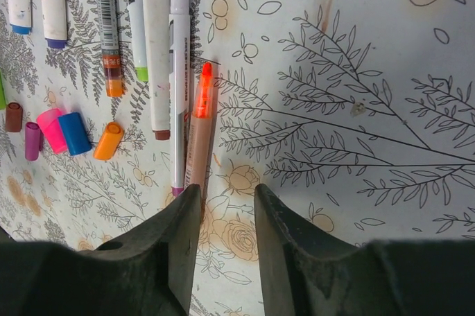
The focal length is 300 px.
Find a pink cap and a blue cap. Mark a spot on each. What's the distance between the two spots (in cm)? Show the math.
Pink cap: at (46, 121), depth ≈ 23.1 cm
Blue cap: at (71, 120), depth ≈ 21.9 cm
Gap in the image plane ≈ 2.5 cm
Depth gap = 23.1 - 21.9 = 1.2 cm
Straight-line distance = sqrt(gap in the image plane^2 + depth gap^2) = sqrt(2.5^2 + 1.2^2) = 2.8 cm
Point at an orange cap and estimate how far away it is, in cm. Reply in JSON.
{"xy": [111, 136], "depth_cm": 19.9}
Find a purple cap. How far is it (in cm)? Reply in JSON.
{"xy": [34, 142], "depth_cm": 26.7}
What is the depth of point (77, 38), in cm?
19.8
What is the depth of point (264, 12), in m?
0.123
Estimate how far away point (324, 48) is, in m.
0.115
